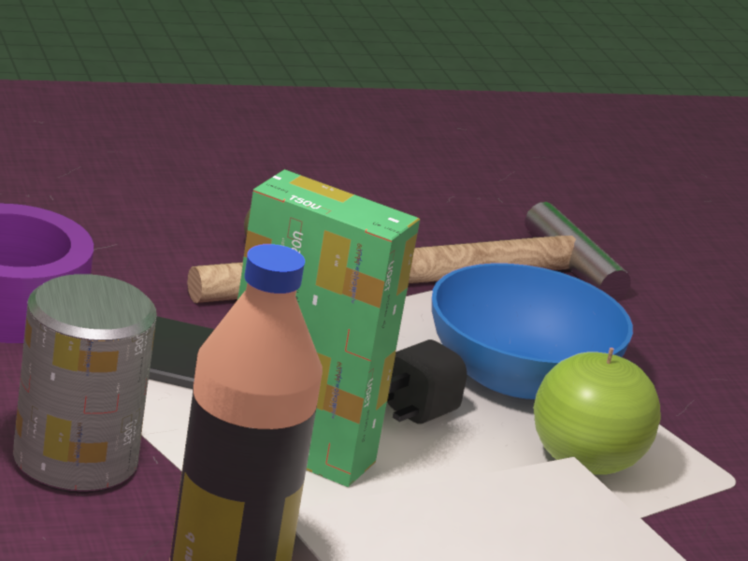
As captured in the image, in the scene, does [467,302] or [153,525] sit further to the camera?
[467,302]

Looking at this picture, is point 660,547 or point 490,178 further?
point 490,178

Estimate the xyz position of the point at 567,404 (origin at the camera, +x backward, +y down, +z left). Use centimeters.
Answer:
(-143.4, 7.6, -11.9)

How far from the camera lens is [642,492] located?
1460 mm

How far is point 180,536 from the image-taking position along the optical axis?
4.160 feet

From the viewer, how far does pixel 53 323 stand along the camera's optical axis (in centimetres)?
131.5

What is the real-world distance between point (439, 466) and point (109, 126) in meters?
0.508

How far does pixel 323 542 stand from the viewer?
1304 millimetres

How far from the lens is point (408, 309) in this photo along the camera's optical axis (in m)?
1.630

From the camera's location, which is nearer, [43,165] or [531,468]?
[531,468]

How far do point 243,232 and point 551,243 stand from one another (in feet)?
0.738

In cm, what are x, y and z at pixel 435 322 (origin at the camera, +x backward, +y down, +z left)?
(-153.3, 2.7, -4.0)

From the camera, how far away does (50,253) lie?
5.140 ft

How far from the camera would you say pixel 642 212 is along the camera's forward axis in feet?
6.028

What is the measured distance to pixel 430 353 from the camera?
4.883ft

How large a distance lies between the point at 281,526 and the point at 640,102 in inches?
34.85

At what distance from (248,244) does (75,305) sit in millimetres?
113
